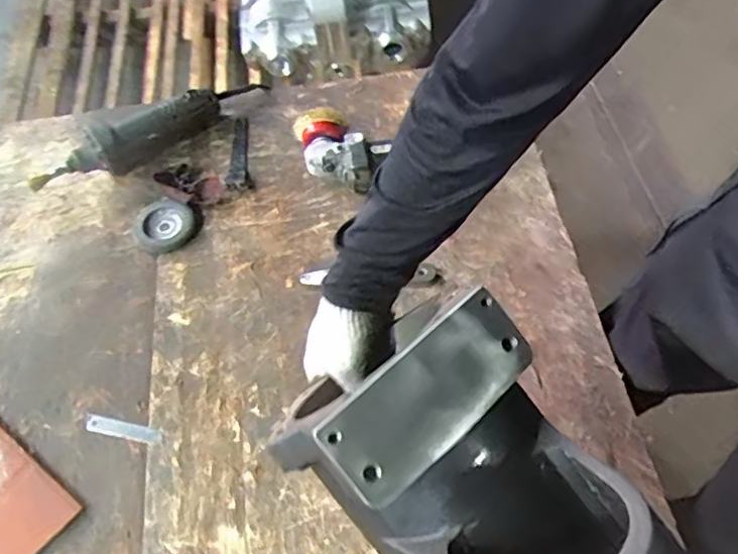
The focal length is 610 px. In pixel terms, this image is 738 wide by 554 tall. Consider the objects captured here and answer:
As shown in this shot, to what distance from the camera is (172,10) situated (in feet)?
5.720

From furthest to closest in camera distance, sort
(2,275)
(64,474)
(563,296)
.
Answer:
1. (2,275)
2. (563,296)
3. (64,474)

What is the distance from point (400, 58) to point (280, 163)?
0.669 metres

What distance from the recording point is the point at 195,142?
3.202ft

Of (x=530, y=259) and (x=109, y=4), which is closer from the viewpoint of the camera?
(x=530, y=259)

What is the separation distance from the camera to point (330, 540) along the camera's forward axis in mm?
667

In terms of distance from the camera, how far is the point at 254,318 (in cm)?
81.0

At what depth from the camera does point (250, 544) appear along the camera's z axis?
2.188ft

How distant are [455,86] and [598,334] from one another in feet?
1.570

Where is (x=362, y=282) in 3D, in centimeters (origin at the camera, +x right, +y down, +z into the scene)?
(-0.5, 0.4, 50.3)

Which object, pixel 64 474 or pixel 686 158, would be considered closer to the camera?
pixel 64 474

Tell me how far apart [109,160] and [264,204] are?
25.8 centimetres

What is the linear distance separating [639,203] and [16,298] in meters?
1.257

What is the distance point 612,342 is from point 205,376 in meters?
0.514

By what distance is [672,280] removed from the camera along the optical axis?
647 millimetres

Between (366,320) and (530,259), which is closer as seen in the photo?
(366,320)

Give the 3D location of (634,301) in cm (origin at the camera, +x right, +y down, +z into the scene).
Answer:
(32.0, 2.9, 74.0)

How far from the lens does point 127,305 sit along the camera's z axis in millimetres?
843

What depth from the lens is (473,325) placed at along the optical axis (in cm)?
42.1

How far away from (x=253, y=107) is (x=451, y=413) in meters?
0.742

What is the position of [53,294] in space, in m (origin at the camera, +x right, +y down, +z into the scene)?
(-0.440, 0.024, 0.850)

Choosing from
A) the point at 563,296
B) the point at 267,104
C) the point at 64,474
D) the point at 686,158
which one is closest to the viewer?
the point at 64,474

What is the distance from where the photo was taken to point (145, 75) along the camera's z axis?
1625 mm
